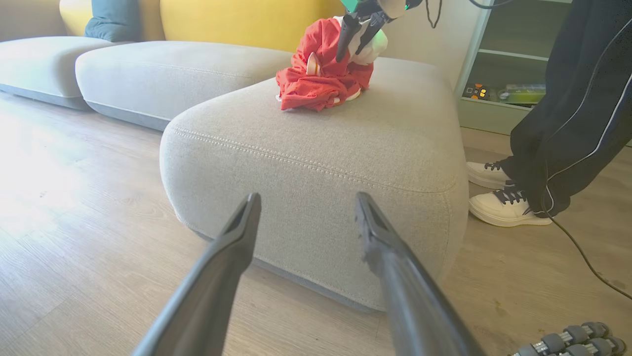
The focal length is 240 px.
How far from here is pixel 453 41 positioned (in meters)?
1.326

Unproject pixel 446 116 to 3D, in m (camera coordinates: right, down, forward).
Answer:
(0.268, -0.109, 0.486)

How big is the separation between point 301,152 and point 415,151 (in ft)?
0.552

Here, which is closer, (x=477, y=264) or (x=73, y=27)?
(x=477, y=264)

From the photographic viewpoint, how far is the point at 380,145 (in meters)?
0.358

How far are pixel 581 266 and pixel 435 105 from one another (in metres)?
0.634

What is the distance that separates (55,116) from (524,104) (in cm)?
252.9

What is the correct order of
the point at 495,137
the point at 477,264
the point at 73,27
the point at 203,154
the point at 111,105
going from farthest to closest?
the point at 73,27, the point at 495,137, the point at 111,105, the point at 477,264, the point at 203,154

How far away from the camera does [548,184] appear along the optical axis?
0.655m

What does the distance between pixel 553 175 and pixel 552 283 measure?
11.16 inches

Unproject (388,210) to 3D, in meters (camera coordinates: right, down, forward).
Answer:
(0.097, 0.051, 0.315)

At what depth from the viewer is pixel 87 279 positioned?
51.9 cm

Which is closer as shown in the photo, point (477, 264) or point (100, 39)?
point (477, 264)

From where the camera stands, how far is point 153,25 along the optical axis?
137.7 centimetres

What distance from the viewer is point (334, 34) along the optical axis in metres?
0.427

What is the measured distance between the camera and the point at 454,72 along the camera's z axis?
55.03 inches

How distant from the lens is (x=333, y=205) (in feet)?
1.109
